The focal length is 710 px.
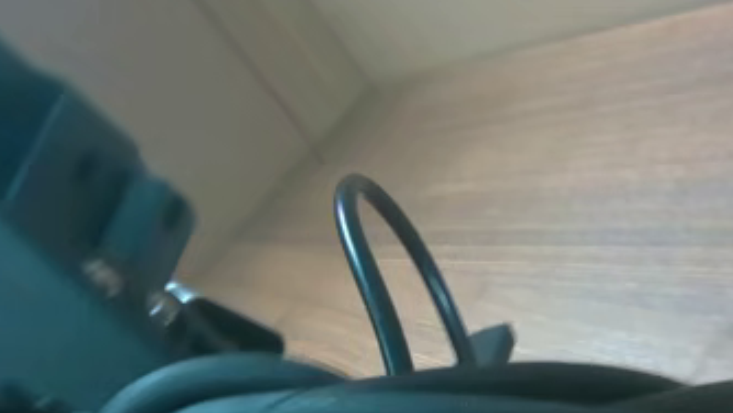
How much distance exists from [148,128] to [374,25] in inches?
11.18

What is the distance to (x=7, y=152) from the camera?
0.426 ft

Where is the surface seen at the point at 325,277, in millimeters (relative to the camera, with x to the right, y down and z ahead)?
(-34, 63, 617)

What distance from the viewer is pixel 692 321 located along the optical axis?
32.8 centimetres

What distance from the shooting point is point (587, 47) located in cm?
63.4

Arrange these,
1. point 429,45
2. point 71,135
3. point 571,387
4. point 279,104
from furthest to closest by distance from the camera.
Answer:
point 279,104
point 429,45
point 71,135
point 571,387

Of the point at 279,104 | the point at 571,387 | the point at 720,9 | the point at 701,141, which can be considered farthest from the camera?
the point at 279,104

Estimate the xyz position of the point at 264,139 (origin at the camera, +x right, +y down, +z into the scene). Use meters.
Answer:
(-0.121, -0.079, 0.882)

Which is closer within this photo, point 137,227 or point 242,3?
point 137,227

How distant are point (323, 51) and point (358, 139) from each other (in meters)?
0.149

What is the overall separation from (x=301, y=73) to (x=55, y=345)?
2.716ft

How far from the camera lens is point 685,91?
482 mm

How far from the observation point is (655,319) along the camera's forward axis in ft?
1.126

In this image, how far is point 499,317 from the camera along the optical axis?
425 millimetres

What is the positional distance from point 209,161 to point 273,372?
79.6cm

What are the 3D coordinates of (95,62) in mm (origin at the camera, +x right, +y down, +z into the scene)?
(-286, -150, 789)

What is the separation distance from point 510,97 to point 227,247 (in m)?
0.377

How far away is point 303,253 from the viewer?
2.253 ft

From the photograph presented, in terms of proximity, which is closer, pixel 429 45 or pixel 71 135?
pixel 71 135

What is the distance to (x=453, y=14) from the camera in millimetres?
756

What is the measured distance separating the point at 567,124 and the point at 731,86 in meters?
0.128

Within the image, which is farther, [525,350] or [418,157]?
[418,157]

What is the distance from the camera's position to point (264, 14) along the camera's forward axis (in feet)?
2.886
